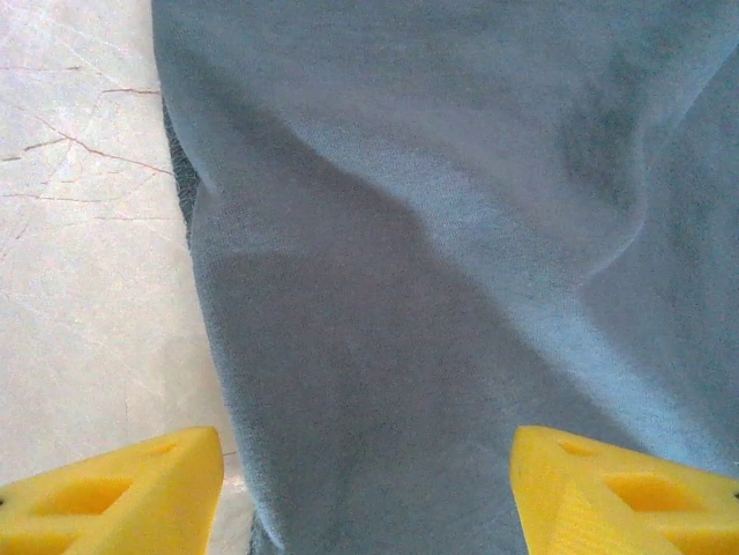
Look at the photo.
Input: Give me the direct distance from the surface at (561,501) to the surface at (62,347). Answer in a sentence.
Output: I get 11.7 centimeters.
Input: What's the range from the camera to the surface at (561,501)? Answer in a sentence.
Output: It's roughly 7.2 centimeters from the lens.
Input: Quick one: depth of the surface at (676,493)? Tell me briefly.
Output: Somewhere near 6.7 centimeters.
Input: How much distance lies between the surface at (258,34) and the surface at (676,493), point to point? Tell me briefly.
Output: About 13.3 centimeters, straight-line.
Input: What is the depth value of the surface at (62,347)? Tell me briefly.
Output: Estimated at 11.4 centimeters.
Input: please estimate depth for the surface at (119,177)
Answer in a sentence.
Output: The depth is 11.5 centimeters.
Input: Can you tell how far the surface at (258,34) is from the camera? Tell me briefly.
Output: Roughly 12.0 centimeters from the viewpoint.
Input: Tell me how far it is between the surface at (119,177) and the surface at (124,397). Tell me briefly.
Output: Close to 5.6 centimeters.
